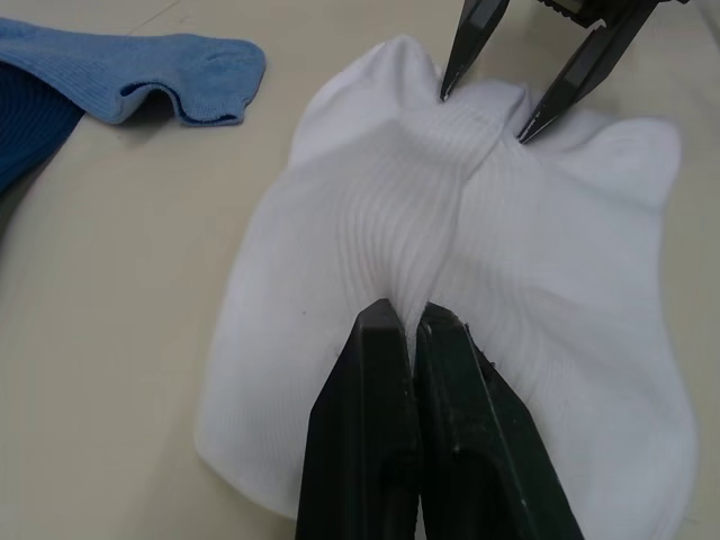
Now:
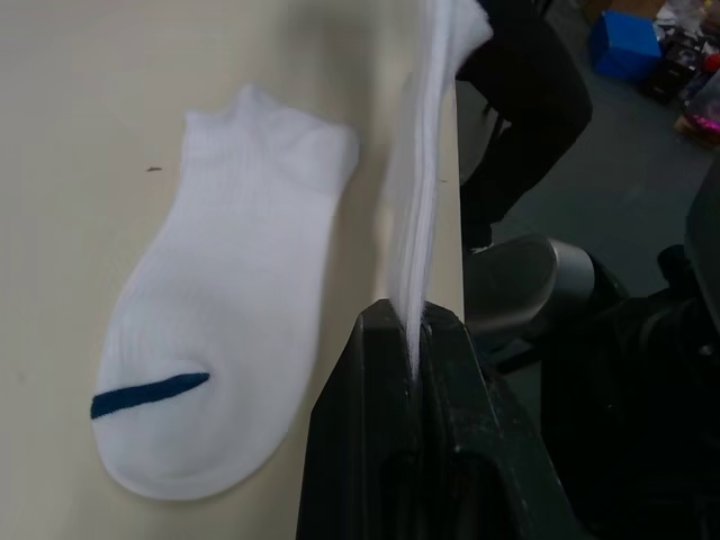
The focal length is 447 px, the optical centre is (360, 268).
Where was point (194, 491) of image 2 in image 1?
out of view
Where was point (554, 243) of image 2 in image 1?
out of view
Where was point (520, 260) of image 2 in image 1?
out of view
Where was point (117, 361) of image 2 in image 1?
hidden
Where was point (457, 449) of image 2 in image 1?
on the gripper
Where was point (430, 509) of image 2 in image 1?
on the gripper
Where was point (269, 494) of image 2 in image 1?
out of view
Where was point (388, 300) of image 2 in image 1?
on the gripper
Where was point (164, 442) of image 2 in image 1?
out of view
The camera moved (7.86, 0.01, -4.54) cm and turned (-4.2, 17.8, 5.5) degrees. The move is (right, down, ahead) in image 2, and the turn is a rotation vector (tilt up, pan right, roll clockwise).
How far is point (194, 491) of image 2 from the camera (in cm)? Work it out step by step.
Same point in image 1: out of view, so can't triangulate
Estimated depth ≈ 14.5 cm
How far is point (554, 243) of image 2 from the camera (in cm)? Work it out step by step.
Same point in image 1: out of view, so can't triangulate
Estimated depth ≈ 37.0 cm
